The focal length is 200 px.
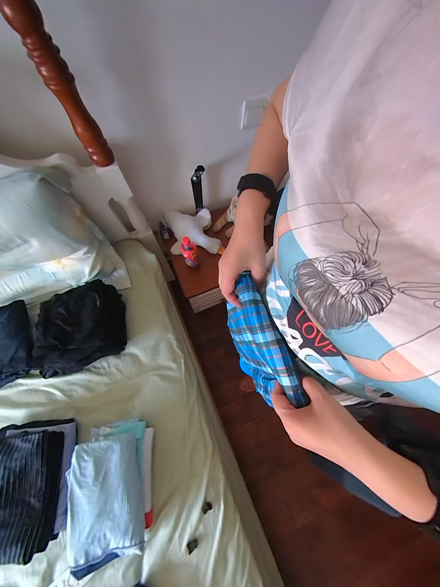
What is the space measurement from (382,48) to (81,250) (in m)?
0.756

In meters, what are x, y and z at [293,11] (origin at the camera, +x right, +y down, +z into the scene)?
(0.185, -0.711, 0.506)

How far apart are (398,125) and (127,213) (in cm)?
77.9

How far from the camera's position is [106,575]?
0.503 m

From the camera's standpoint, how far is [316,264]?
174mm

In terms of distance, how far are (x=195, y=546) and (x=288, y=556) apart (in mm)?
634

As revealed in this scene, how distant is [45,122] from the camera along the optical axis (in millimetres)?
505

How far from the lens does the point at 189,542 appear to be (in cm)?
52.9

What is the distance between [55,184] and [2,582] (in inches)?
39.42

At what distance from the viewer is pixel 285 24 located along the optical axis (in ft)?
1.665

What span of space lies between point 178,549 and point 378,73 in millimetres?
932

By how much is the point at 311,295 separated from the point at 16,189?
2.269 feet

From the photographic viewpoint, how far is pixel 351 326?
0.537ft

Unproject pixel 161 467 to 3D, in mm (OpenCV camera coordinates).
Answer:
(-170, 502, 581)

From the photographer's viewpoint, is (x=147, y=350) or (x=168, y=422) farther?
(x=147, y=350)

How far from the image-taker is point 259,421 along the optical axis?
105.5 centimetres

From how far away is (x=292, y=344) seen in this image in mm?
286

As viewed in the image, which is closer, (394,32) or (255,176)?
(394,32)

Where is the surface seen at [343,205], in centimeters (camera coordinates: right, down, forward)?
(10.2, -7.2, 16.5)

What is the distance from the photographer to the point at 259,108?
67.8 centimetres

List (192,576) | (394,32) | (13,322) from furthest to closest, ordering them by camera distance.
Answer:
1. (13,322)
2. (192,576)
3. (394,32)

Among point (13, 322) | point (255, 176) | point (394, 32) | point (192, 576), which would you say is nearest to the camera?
point (394, 32)

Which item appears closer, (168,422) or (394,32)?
(394,32)
